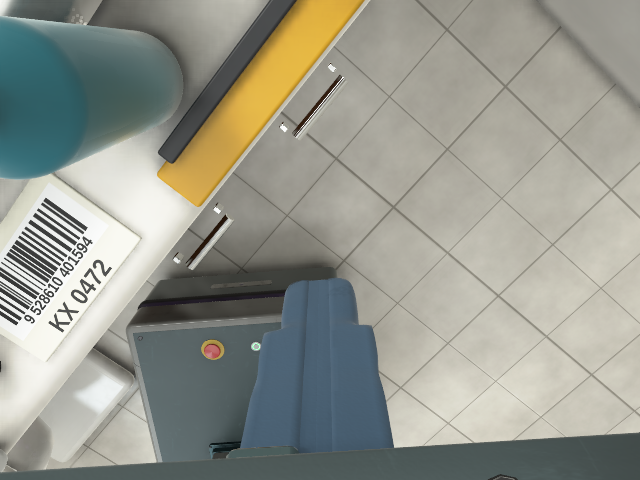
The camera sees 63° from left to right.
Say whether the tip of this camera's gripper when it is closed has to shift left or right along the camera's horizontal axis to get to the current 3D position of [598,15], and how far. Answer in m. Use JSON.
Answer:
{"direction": "right", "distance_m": 0.496}

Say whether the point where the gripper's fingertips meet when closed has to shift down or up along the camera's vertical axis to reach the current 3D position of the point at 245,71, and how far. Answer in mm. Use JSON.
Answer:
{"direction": "up", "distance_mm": 122}

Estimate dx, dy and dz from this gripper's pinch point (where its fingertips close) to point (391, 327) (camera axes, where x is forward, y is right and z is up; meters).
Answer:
(1.194, 0.184, -0.205)

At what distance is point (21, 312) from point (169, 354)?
737mm

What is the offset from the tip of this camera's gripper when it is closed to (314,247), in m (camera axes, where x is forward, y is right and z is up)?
(1.120, -0.014, 0.003)

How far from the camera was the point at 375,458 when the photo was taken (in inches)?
2.82

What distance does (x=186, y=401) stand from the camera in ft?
3.692

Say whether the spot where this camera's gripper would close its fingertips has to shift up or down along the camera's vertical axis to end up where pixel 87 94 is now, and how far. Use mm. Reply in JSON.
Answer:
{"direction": "up", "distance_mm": 74}

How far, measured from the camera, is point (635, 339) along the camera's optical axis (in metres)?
1.364

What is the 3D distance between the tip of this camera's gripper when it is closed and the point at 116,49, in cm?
15.7

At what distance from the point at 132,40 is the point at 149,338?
899mm

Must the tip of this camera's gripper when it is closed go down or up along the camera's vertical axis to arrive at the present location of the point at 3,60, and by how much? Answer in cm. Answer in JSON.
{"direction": "up", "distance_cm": 7.9}

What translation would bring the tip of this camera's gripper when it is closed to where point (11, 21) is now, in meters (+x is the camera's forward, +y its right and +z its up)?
(0.016, -0.106, 0.096)

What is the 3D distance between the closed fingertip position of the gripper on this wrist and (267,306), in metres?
0.943

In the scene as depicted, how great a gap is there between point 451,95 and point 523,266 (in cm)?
46.0

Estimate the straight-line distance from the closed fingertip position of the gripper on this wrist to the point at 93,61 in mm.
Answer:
133

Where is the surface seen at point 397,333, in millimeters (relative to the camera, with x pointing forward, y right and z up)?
(1362, 201, -243)

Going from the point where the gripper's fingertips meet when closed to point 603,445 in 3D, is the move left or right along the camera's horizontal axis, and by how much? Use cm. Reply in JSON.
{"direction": "right", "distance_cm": 3.8}

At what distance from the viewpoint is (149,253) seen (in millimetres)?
368

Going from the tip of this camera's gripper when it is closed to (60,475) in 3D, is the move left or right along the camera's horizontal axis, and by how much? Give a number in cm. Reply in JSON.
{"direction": "left", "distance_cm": 3.7}
